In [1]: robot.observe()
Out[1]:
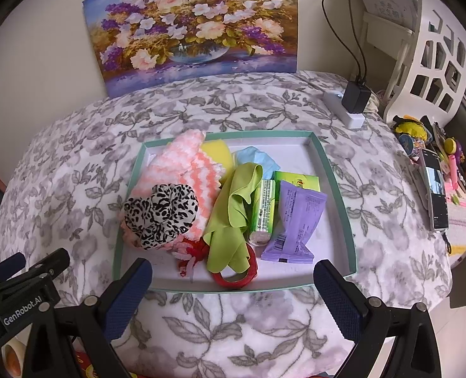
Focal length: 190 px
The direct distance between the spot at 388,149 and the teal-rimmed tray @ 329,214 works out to 0.254 m.
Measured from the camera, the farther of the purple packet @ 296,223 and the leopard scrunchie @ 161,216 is the purple packet.
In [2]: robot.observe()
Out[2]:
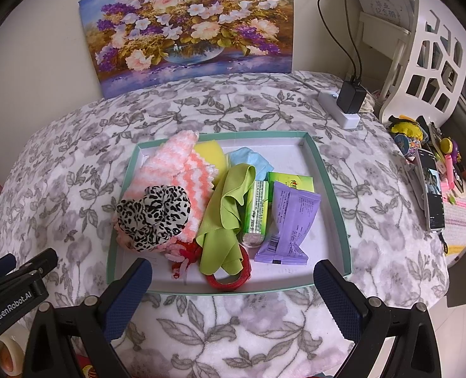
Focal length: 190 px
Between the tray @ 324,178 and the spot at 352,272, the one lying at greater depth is the tray @ 324,178.
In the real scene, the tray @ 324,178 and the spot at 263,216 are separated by 0.125 m, point to point.
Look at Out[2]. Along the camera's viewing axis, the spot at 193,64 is 0.459 m out.
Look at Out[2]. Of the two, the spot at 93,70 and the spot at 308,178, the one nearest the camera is the spot at 308,178.
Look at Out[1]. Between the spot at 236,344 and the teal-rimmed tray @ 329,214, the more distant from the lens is the teal-rimmed tray @ 329,214.
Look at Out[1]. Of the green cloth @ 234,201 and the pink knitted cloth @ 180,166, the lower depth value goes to the green cloth.
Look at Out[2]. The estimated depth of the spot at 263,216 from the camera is 0.197 m.
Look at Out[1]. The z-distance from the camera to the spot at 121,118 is 0.413 m.
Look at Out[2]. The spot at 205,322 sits 0.179 m from the camera.
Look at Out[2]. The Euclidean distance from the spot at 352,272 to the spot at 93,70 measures 0.845 m.
